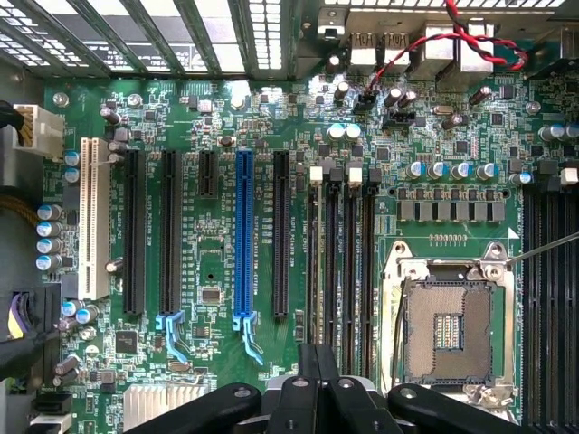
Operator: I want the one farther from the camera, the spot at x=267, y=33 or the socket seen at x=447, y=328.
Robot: The socket seen at x=447, y=328
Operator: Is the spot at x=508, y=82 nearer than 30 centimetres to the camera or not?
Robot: Yes
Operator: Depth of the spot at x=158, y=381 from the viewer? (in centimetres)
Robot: 20.0 centimetres
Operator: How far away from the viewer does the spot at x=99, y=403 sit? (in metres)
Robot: 0.200 metres
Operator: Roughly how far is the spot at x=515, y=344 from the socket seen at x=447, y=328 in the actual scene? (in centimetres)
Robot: 4.1 centimetres
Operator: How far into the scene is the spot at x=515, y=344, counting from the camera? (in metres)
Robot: 0.204 metres
